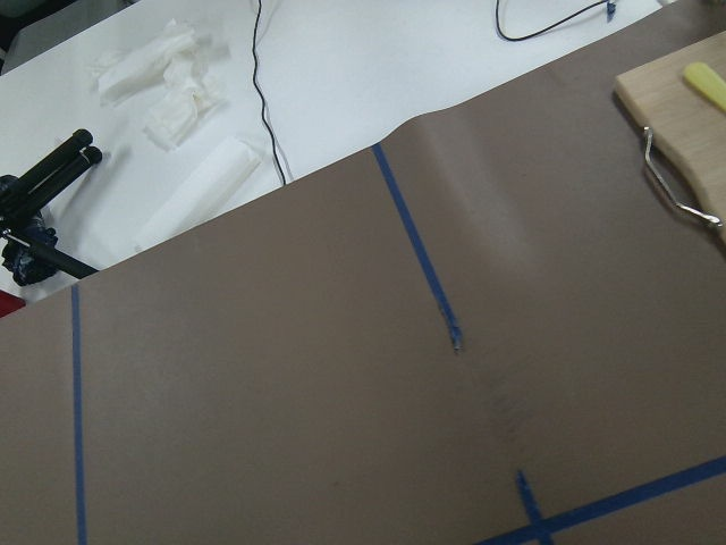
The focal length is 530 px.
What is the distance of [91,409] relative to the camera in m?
0.555

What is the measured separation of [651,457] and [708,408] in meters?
0.055

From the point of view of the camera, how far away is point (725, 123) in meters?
0.445

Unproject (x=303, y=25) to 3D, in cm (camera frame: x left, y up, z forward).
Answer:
(9.9, 40.9, 86.4)

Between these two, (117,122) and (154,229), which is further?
(117,122)

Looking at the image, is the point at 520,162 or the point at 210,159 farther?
the point at 210,159

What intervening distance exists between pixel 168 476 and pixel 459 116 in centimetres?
46.1

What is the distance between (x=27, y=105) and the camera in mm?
1026

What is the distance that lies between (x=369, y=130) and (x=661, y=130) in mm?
375

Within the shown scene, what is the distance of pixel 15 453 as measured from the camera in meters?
0.563

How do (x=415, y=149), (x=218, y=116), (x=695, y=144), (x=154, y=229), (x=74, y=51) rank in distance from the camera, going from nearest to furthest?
(x=695, y=144), (x=415, y=149), (x=154, y=229), (x=218, y=116), (x=74, y=51)

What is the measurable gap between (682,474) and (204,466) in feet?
1.289

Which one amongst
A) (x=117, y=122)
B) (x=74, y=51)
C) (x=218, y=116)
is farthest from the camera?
(x=74, y=51)

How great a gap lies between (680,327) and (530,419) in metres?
0.137

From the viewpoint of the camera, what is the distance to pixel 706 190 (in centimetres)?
42.8

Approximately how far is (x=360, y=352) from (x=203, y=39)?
720mm

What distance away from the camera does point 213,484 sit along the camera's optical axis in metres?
0.479

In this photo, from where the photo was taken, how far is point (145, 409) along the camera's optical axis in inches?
21.03

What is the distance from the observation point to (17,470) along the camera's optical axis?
553 mm

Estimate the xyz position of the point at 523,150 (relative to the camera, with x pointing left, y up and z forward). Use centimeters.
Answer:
(-15.7, 12.3, 51.8)

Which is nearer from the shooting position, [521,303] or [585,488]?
[585,488]

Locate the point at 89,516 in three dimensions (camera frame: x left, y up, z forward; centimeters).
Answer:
(26.5, -23.2, 50.6)

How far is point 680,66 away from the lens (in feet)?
1.573
